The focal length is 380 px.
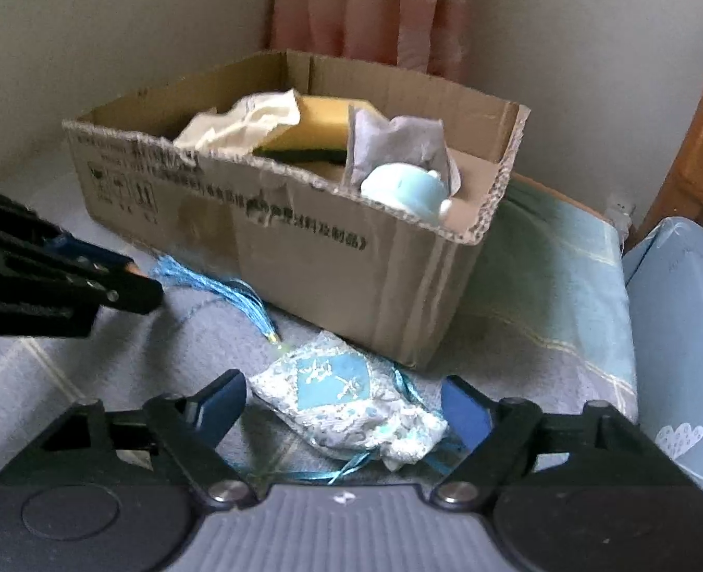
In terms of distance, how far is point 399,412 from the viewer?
14.0 centimetres

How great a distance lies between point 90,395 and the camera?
0.475ft

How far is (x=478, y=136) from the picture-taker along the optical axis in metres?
0.318

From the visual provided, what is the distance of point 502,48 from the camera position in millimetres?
789

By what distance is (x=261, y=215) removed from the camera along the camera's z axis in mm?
151

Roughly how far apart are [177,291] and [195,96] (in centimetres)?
18.2

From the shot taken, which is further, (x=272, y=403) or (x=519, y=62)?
(x=519, y=62)

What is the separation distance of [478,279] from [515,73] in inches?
34.24

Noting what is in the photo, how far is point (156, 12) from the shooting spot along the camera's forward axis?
1.234ft

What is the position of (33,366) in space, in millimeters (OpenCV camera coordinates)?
(-164, 41, 147)

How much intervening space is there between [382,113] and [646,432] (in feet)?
2.049

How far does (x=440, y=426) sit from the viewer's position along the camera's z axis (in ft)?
0.442

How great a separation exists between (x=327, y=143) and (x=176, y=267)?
135 mm

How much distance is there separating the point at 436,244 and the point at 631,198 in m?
1.085

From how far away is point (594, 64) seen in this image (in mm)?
708

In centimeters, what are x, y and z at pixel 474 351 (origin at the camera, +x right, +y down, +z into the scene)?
(6.1, 3.2, 18.5)

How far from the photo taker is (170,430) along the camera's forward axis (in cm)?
7.4

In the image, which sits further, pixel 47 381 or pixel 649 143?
pixel 649 143

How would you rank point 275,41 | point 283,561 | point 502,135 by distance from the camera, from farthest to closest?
point 275,41
point 502,135
point 283,561

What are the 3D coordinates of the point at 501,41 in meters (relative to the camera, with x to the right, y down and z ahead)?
(0.377, -0.611, 0.779)

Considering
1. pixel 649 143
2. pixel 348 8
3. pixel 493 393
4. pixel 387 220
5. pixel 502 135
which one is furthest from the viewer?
pixel 649 143

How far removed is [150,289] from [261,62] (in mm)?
274

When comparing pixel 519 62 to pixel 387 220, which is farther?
pixel 519 62
